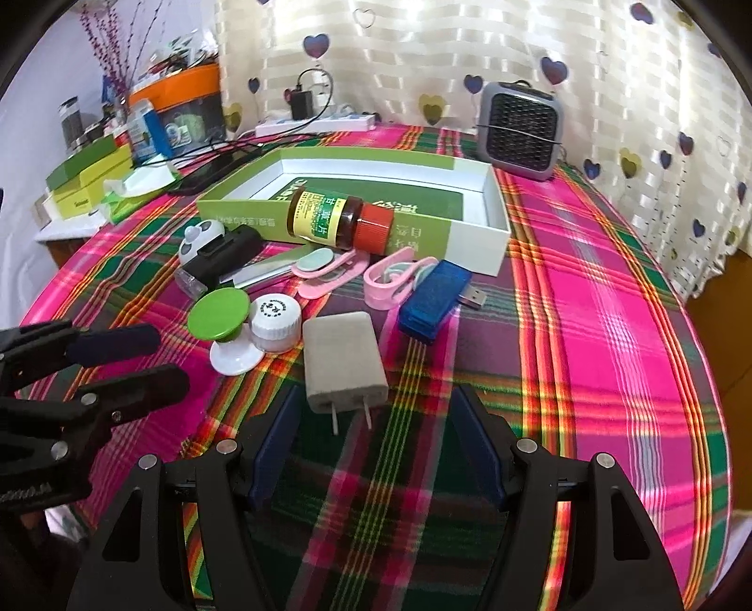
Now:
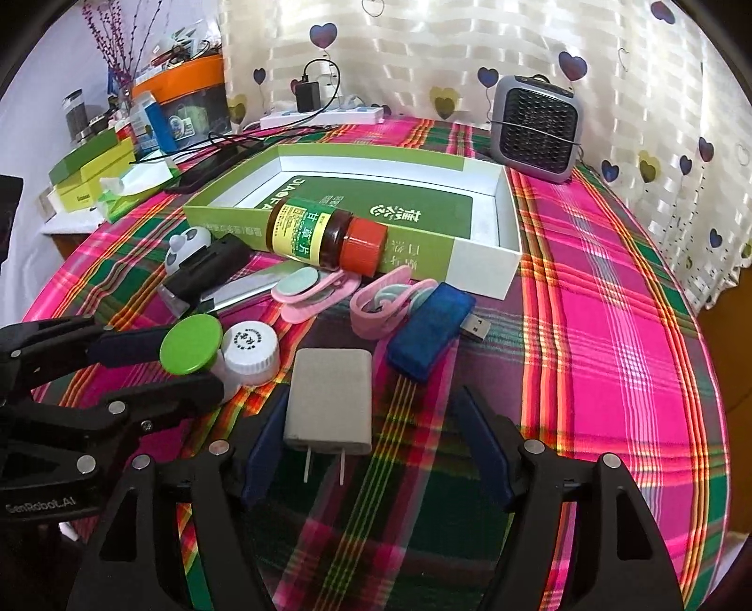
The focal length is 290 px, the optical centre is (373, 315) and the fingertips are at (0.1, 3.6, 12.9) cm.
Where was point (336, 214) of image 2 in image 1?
[349, 200]
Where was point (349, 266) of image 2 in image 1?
[362, 245]
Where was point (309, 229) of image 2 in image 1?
[327, 212]
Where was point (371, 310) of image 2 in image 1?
[383, 282]
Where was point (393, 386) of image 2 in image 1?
[406, 347]
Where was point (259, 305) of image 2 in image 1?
[276, 285]
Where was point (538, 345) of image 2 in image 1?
[530, 312]
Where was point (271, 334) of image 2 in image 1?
[294, 303]
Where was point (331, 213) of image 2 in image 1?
[345, 199]
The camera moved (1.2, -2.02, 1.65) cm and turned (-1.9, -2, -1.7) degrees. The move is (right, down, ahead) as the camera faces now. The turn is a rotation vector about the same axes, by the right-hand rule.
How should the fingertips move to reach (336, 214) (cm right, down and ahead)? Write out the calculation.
In image 1: (349, 200)
Lens distortion: small
With the camera's turn undone = (349, 200) rotated by (1.9, 2, 1.7) degrees = (363, 188)
Disparity in x = 363 - 336 = 27 px
Pixels from centre = 363 - 373 = -10 px
Depth = (focal length × move right - pixels from centre × move ahead) / disparity = (290 × 1.2 - (-10) × 1.65) / 27 = (348 - (-16.5)) / 27 = 364.5 / 27 = 13.5 cm
Right of the camera ≈ -1.8 cm
Down from the camera ≈ -4.9 cm
Offset = (right, down, depth) - fingertips = (-1.8, -4.9, 13.5) - (0.1, 3.6, 12.9) = (-1.9, -8.5, 0.6) cm
Between the fingers? no
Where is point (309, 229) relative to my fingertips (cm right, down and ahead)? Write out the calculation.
In image 1: (327, 212)
Lens distortion: small
With the camera's turn undone = (327, 212) rotated by (1.9, 2, 1.7) degrees = (340, 200)
Disparity in x = 340 - 309 = 31 px
Pixels from centre = 340 - 373 = -33 px
Depth = (focal length × move right - pixels from centre × move ahead) / disparity = (290 × 1.2 - (-33) × 1.65) / 31 = (348 - (-54.45)) / 31 = 402.45 / 31 = 13.0 cm
Right of the camera ≈ -3.1 cm
Down from the camera ≈ -4.0 cm
Offset = (right, down, depth) - fingertips = (-3.1, -4.0, 13.0) - (0.1, 3.6, 12.9) = (-3.2, -7.6, 0.1) cm
Between the fingers? no
